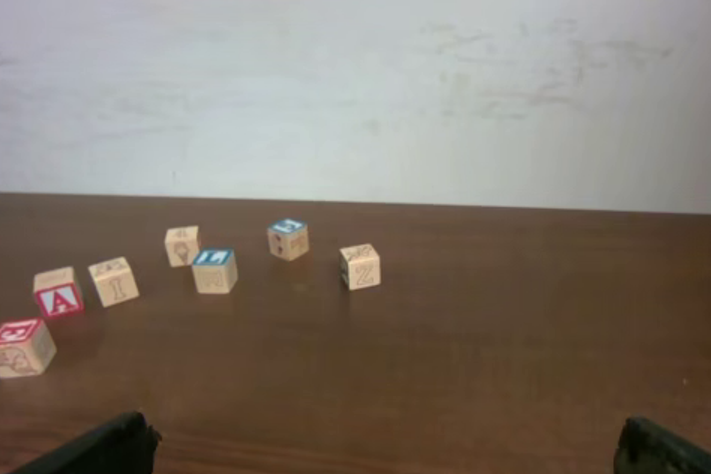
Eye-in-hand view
Q1. Estimate how far from the lens the red-faced cube at <20, 347> is. Use centimetres.
A1. 34.3

Q2. Estimate how far from the lens the butterfly cube at <213, 264> is. Use centimetres.
A2. 43.4

Q3. Determine whether the butterfly cube at <213, 264> is narrower than 6 cm. Reply YES or NO.
A3. YES

